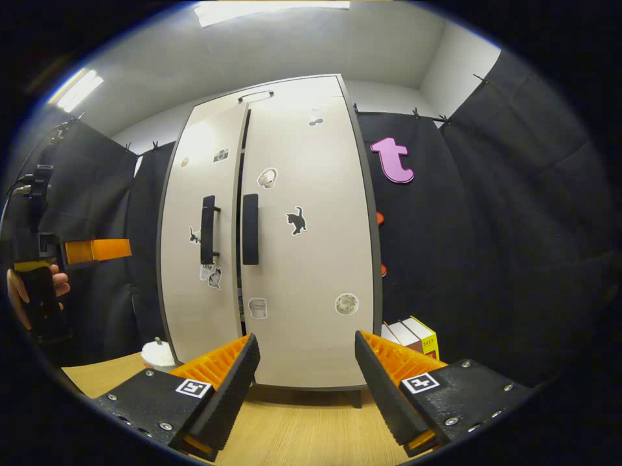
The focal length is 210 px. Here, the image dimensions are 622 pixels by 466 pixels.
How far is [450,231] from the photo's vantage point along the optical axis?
79.2 cm

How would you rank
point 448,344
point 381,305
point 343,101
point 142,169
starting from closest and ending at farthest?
point 381,305 → point 343,101 → point 448,344 → point 142,169

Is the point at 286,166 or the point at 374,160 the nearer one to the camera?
the point at 286,166

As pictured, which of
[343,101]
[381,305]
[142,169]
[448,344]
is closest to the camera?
[381,305]

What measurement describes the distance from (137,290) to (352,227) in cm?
94.2

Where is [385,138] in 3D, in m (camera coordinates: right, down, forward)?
(0.396, -0.564, 0.935)

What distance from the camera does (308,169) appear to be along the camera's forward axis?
407mm

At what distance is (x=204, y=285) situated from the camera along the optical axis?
0.36 metres

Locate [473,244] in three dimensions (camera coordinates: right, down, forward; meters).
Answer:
(0.753, 0.056, 0.745)

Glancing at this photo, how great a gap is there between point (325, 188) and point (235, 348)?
13.67 inches

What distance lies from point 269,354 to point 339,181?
16.34 inches

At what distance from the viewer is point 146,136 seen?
1288mm

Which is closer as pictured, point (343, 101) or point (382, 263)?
point (343, 101)

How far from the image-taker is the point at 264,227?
383 mm

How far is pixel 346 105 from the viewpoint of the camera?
455 millimetres

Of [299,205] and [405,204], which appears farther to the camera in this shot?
[405,204]

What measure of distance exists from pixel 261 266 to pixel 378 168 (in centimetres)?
80.4

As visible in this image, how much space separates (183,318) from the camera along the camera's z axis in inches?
13.98

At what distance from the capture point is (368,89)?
5.328 feet

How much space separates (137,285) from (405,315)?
1.23 meters

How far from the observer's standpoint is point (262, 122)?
17.70 inches

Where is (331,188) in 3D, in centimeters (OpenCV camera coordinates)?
(4.0, -10.0, 39.6)

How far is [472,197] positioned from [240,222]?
1.01 m
